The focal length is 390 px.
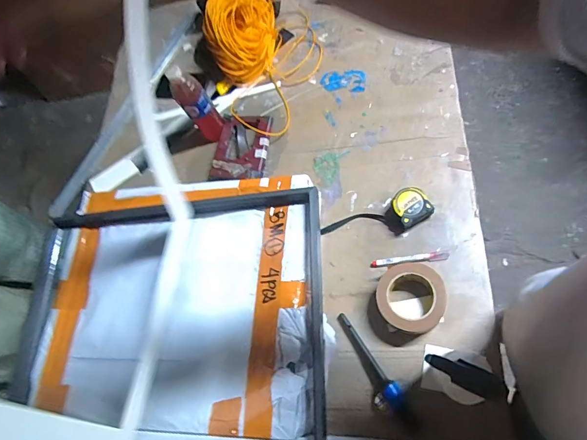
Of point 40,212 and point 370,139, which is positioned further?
point 40,212

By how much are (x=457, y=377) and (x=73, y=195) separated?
96.3 cm

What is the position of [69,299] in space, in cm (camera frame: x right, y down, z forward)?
(-45.1, 16.2, 80.9)

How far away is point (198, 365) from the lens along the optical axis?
27.00 inches

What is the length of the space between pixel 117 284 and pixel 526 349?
0.723 meters

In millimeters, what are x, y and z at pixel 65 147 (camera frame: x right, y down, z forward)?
(-1230, -394, 2168)

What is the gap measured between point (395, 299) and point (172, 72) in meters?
0.620

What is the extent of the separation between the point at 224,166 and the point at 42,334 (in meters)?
0.499

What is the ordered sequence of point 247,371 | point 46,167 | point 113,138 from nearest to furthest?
point 247,371
point 113,138
point 46,167

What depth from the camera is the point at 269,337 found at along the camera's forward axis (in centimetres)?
66.4

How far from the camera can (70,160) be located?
218.0 cm

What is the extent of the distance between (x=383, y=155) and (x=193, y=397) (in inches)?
22.82

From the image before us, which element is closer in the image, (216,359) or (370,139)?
(216,359)

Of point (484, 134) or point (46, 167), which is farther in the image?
point (46, 167)

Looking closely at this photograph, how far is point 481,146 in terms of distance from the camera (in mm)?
1544

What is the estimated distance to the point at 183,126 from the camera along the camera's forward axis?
1.022 m

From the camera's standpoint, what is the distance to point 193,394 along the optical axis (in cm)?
66.9

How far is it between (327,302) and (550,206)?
1145mm

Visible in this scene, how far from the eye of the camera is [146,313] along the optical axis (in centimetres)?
73.7

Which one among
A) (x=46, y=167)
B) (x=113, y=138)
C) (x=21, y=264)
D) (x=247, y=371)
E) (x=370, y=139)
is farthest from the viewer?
(x=46, y=167)

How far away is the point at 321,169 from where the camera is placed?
2.751ft

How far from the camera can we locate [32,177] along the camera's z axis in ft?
7.015

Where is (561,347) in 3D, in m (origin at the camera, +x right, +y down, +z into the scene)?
(0.298, 0.141, 0.413)
